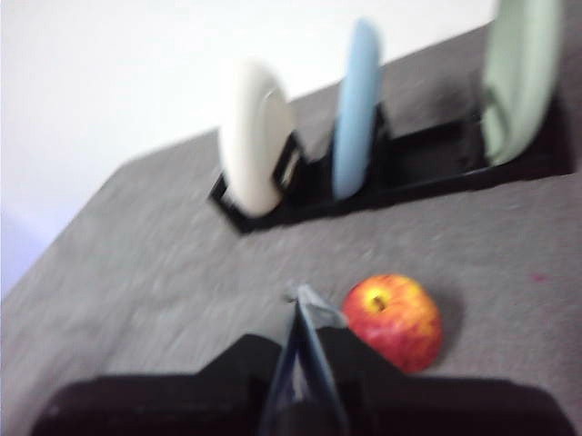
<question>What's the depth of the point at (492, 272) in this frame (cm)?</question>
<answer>35.3 centimeters</answer>
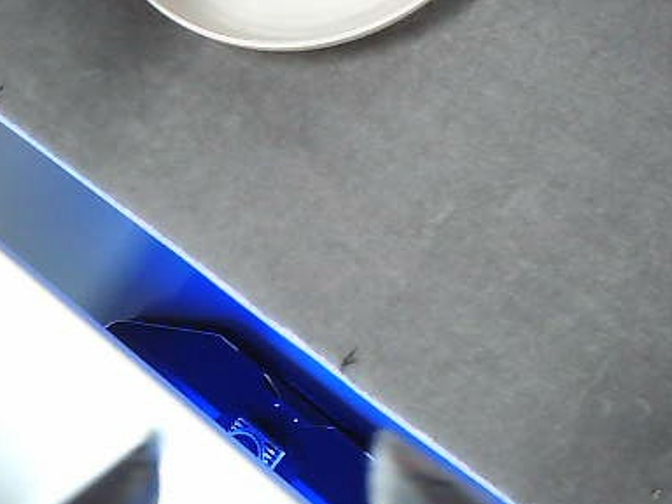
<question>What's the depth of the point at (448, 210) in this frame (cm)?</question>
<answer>34.3 centimeters</answer>
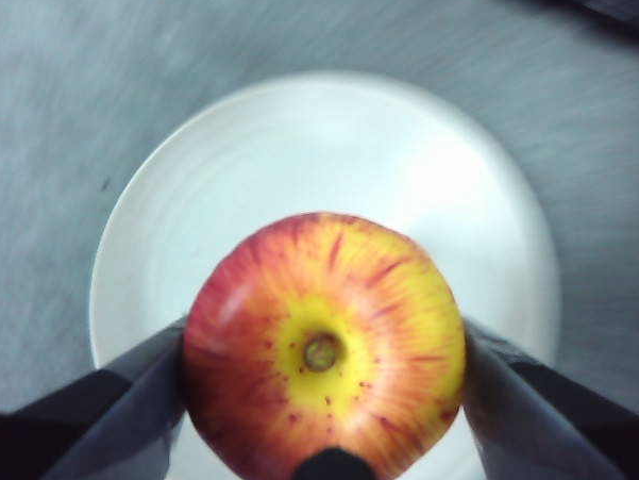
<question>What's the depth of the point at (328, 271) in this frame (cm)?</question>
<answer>10.5 centimeters</answer>
